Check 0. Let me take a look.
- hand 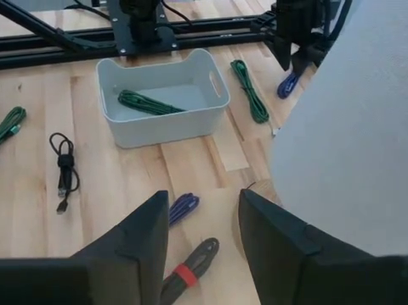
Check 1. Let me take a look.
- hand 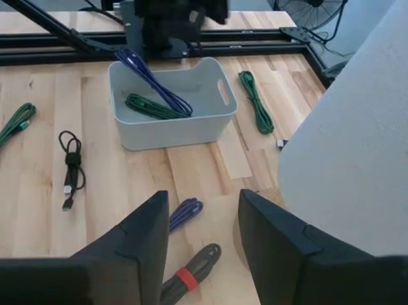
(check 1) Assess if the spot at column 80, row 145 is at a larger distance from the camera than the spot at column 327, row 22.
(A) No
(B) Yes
(A) No

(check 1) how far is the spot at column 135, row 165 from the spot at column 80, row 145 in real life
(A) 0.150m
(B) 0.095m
(B) 0.095m

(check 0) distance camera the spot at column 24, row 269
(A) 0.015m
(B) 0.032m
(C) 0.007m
(B) 0.032m

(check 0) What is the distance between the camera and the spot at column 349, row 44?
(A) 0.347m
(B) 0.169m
(B) 0.169m

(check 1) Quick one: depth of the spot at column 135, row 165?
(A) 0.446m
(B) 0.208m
(A) 0.446m

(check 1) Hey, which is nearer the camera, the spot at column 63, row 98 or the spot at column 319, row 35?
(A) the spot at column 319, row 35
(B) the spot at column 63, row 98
(B) the spot at column 63, row 98

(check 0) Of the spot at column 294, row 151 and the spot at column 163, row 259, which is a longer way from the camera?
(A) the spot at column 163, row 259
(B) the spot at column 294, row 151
(B) the spot at column 294, row 151

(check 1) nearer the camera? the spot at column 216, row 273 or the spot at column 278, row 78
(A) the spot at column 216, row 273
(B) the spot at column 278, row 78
(A) the spot at column 216, row 273

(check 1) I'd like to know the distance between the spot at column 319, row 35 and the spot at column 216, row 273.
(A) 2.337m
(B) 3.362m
(A) 2.337m

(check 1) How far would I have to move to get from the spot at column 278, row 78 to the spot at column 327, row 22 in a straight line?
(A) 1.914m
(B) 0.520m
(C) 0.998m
(A) 1.914m

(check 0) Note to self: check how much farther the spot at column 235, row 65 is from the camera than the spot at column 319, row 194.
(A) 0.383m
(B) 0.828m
(A) 0.383m

